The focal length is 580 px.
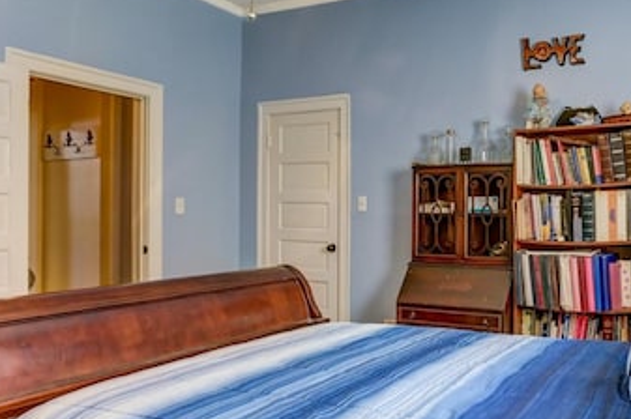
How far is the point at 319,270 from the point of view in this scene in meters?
4.45

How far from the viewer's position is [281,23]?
15.3 ft

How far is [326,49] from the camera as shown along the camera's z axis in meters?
4.41

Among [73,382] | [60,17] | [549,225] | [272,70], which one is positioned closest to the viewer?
[73,382]

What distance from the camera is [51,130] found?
5.62 m

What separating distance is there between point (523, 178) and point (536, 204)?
0.57ft

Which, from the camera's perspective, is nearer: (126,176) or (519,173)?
(519,173)

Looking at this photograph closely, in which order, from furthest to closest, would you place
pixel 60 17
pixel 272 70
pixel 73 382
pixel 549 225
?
1. pixel 272 70
2. pixel 60 17
3. pixel 549 225
4. pixel 73 382

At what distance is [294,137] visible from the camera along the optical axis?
15.1 ft

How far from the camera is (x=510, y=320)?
126 inches

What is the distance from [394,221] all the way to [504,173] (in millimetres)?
979

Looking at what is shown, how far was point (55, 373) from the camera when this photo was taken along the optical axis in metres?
1.61

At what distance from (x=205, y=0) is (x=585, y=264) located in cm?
337

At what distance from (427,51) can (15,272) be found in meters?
2.80

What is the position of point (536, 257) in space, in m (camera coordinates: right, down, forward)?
(1.27, 0.28, 3.13)

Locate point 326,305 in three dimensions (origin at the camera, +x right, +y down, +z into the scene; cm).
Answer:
(11, 72, 439)

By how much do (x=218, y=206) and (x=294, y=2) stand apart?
1.69 m

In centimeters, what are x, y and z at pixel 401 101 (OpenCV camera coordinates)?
(63, -77, 406)

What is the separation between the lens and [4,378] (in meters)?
1.53

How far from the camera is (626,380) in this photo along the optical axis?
1302 millimetres

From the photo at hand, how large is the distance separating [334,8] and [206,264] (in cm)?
217

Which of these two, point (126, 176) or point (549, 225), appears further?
point (126, 176)

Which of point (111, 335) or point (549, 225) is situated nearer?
point (111, 335)
